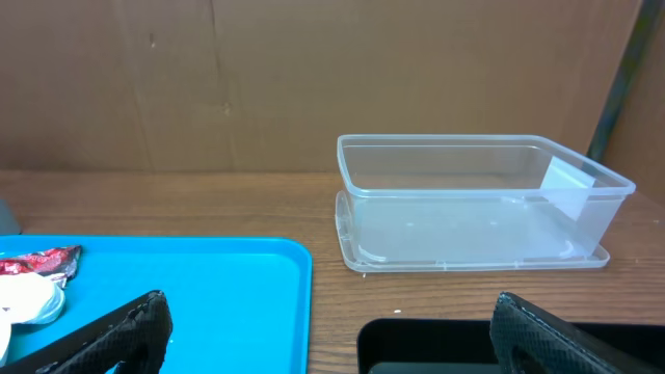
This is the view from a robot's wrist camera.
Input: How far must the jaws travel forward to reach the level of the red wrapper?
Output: ~21.8 cm.
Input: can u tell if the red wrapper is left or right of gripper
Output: Left.
